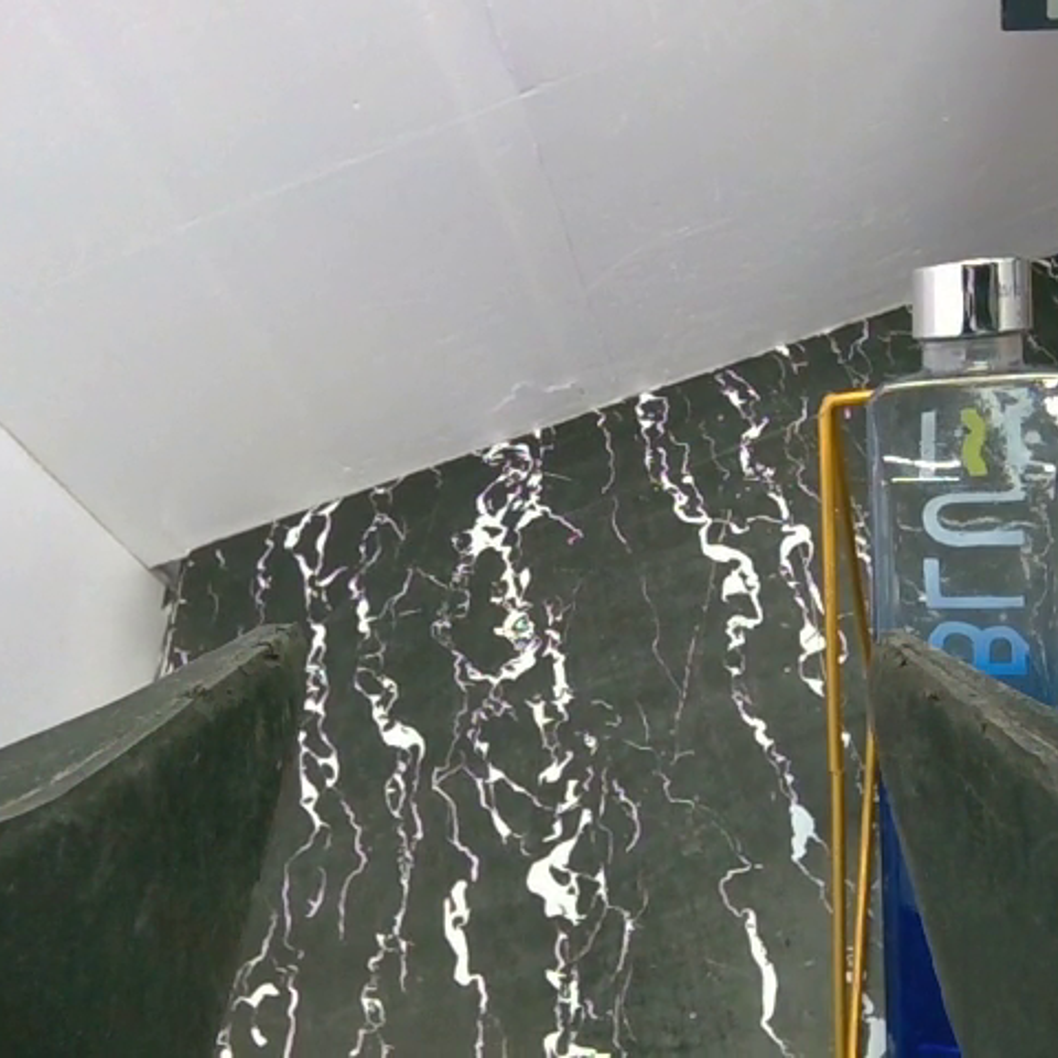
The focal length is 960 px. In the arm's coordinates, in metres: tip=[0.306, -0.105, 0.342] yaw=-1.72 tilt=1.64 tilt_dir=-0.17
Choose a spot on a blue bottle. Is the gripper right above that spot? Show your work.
Blue bottle: at (977, 530)
Spot straight below the gripper: below the picture
Offset right in the picture ≈ 0.088 m
Offset up in the picture ≈ 0.106 m
Picture right, in the arm's axes = (cos(yaw), sin(yaw)) = (cos(-1.72), sin(-1.72)) = (-0.149, -0.989)
Picture up, in the arm's axes = (-sin(yaw), cos(yaw)) = (0.989, -0.149)
Move = offset right · picture right + offset up · picture up = 0.088 · (-0.149, -0.989) + 0.106 · (0.989, -0.149) = (0.092, -0.103) m
Goal = tip + move = (0.306, -0.105) + (0.092, -0.103) = (0.398, -0.208) m
Length of the move = √(0.092² + (-0.103)²) = 0.138 m
Lined up (within 0.02 m)? 0.138 ≥ 0.02, so no
